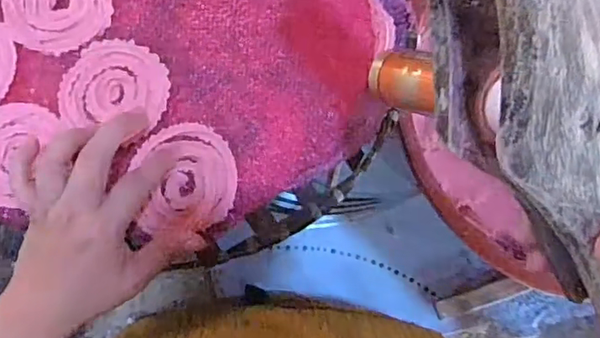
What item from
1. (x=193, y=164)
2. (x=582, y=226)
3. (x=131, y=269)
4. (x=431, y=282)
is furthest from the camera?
(x=431, y=282)

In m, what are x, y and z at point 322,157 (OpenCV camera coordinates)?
(0.017, -0.009, 0.420)

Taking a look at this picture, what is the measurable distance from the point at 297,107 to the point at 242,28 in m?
0.075

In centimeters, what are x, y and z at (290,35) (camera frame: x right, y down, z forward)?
(-0.7, -10.3, 42.7)

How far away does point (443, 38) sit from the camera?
0.771ft

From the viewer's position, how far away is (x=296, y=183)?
0.417 m

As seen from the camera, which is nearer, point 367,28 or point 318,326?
point 318,326

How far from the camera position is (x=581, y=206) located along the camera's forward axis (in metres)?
0.232

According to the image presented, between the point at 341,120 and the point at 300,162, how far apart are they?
45mm

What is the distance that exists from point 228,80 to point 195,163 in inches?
2.68

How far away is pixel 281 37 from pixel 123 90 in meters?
0.126

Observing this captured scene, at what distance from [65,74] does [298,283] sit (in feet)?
1.114

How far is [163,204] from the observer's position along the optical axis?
0.407 metres

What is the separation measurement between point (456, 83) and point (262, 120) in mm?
203

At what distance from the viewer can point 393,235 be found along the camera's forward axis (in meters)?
0.636

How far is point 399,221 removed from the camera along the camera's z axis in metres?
0.637

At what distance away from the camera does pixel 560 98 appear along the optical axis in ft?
0.681

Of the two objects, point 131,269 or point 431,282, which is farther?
point 431,282

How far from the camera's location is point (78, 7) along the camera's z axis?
415 millimetres

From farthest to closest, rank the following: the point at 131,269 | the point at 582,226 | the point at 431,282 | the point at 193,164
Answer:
the point at 431,282 > the point at 193,164 > the point at 131,269 > the point at 582,226

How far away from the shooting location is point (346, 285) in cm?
62.7

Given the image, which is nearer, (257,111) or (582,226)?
(582,226)

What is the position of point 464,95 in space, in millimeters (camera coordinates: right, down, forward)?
(71, -32, 244)
